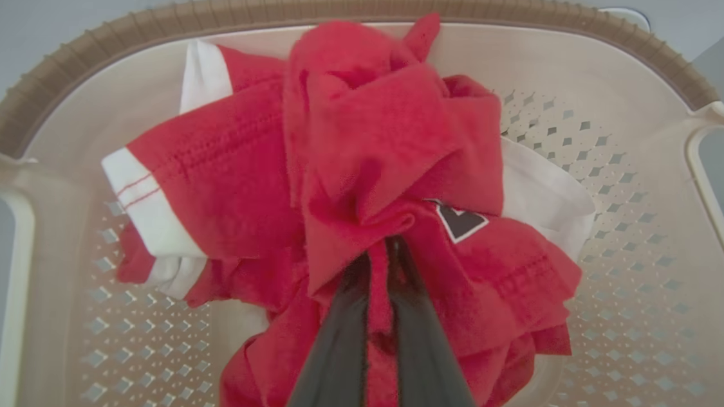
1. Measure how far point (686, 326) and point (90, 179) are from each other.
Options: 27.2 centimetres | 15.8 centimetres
27.2 centimetres
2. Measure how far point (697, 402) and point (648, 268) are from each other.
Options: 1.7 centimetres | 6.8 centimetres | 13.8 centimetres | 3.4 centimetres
6.8 centimetres
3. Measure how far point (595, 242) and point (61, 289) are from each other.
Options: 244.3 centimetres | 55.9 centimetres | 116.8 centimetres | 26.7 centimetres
26.7 centimetres
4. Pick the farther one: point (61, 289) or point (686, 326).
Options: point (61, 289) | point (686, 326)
point (686, 326)
